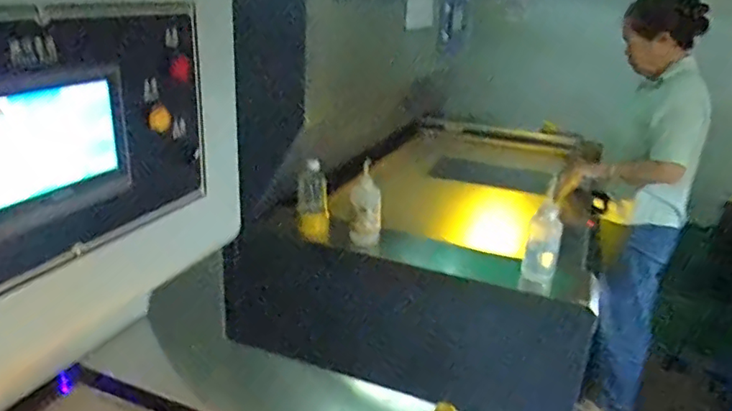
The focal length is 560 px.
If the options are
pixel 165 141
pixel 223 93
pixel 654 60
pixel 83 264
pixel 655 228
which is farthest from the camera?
pixel 654 60

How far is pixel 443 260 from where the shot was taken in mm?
1364

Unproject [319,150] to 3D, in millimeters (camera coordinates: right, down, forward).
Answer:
(-115, -136, 1381)

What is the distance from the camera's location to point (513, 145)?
2716 mm

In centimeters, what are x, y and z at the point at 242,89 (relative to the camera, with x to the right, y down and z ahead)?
(-31.2, -29.4, 141.4)

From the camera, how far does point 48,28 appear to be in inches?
20.51

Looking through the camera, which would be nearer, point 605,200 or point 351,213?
point 351,213

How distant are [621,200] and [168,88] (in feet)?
5.801

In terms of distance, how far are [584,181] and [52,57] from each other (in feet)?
6.302

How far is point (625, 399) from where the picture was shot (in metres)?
2.261

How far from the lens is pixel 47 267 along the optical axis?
23.34 inches

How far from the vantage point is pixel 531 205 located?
2340 mm

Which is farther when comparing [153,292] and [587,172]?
[587,172]

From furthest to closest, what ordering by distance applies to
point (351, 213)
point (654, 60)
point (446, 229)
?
point (446, 229) > point (654, 60) > point (351, 213)

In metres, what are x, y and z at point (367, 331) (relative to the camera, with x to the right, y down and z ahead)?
(0.005, 0.345, 1.527)

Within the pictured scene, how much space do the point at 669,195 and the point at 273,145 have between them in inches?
54.94

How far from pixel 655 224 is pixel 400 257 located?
1.127 m

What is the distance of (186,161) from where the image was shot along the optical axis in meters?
0.717

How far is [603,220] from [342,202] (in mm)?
1174

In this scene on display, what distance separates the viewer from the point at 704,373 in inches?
89.75

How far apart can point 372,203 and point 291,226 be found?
0.268 metres

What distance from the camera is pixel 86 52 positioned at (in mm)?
563

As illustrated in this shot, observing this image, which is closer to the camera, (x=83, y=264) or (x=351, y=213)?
(x=83, y=264)
